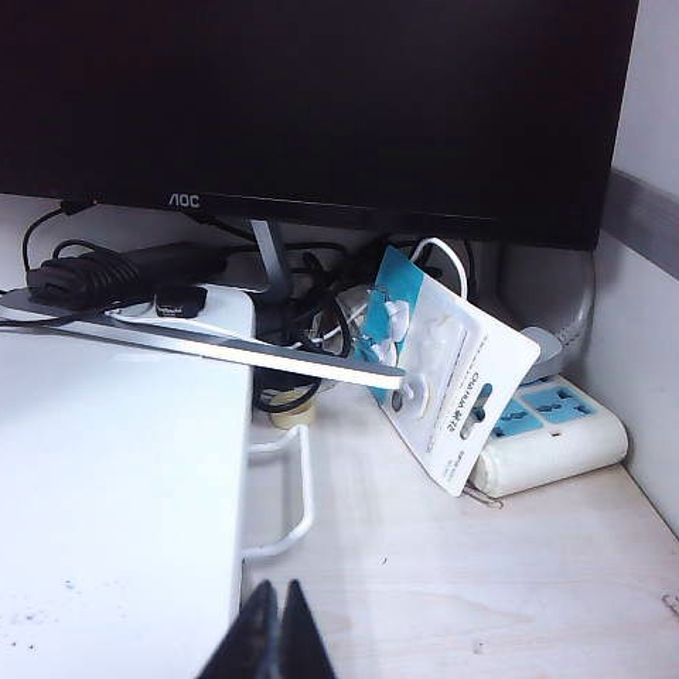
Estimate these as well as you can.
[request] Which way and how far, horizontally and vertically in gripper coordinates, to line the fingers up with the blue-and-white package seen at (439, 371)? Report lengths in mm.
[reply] 65 mm to the right, 147 mm down.
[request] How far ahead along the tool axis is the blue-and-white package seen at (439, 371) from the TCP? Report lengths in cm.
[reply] ~27.2 cm.
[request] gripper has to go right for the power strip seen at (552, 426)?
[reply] Yes.
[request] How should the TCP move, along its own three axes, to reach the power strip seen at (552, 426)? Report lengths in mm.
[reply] 132 mm to the right, 169 mm down, 246 mm forward.
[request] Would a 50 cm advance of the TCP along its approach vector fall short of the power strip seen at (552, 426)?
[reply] No.
